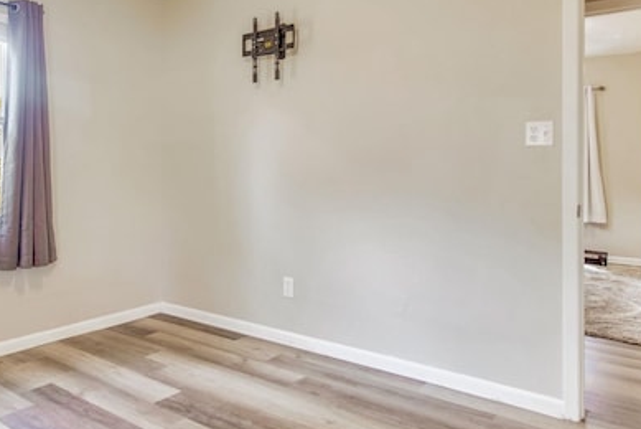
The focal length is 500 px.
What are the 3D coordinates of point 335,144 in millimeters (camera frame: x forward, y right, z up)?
(3031, 80, 432)

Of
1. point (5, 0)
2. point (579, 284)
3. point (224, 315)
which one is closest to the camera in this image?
point (579, 284)

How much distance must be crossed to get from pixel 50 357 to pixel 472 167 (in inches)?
106

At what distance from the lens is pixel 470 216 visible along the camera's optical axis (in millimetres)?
2638

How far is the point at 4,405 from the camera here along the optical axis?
2328 millimetres

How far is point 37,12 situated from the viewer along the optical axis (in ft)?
9.55

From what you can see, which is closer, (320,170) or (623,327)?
(320,170)

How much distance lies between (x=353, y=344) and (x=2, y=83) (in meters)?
2.72

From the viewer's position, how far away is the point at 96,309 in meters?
3.50

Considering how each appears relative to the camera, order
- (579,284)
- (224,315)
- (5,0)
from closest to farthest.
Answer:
(579,284), (5,0), (224,315)

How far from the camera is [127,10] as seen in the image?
3560 mm

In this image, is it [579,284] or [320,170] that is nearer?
[579,284]

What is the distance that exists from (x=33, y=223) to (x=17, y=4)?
4.52 feet

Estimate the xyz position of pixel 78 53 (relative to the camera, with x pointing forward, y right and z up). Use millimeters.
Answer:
(3260, -1704, 1129)

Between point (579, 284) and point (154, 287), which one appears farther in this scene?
point (154, 287)

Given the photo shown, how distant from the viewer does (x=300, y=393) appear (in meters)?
2.60

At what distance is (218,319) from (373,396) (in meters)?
1.47

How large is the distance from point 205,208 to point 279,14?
59.0 inches

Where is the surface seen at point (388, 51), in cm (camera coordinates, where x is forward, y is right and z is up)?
(279, 37, 92)

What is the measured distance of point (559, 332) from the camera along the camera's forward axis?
8.06ft

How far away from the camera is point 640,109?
6394 millimetres

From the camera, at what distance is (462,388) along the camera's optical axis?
2.71m

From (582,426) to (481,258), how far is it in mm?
824
